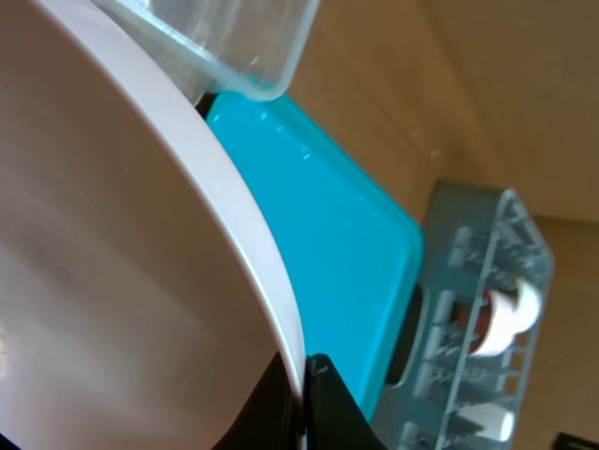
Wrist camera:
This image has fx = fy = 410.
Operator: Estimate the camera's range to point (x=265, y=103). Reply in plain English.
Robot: It's roughly 13.3 in from the lens.
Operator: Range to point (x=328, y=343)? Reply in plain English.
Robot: Its depth is about 18.6 in.
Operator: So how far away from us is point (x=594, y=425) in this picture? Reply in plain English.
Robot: The camera is 37.1 in from point (x=594, y=425).
